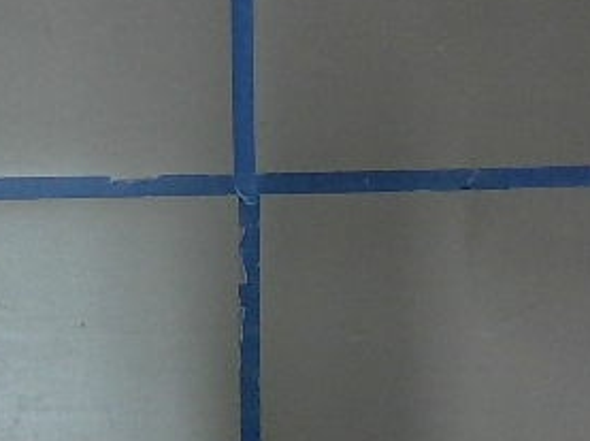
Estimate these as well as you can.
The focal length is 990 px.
(1) Give me the range from the camera to point (x=216, y=282).
1) 65.1cm
2) 46.2cm
Solution: 2)
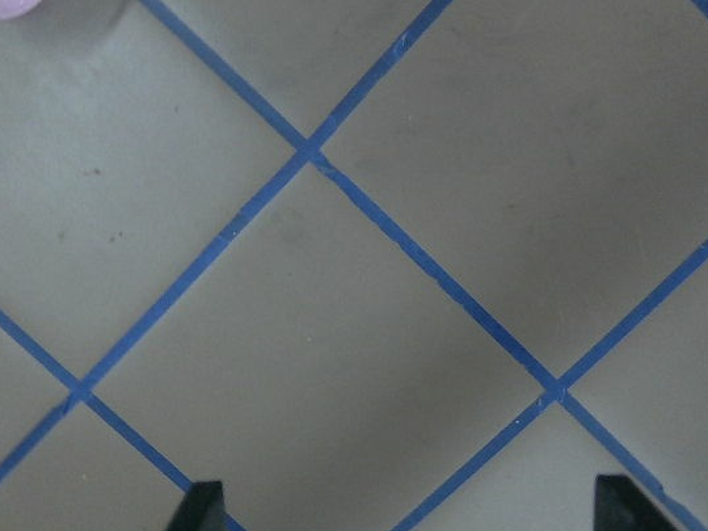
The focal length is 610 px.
(2) Give me the range from the camera to point (x=214, y=375).
1) 43.5cm
2) 81.4cm
Solution: 1)
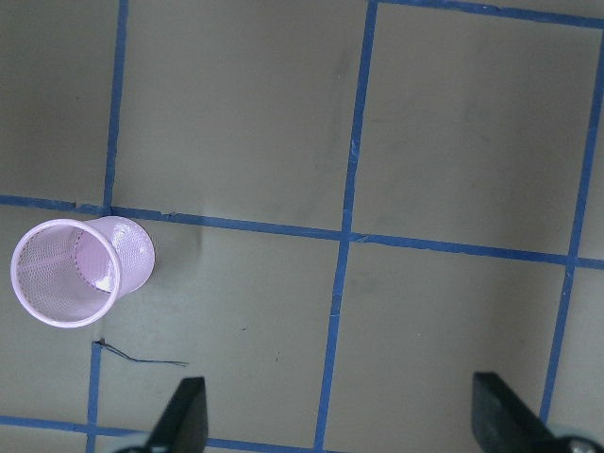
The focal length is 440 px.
(3) Give me the range from the camera to point (x=341, y=413).
1) 23.4cm
2) 47.4cm
3) 11.6cm
4) 5.7cm
Solution: 2)
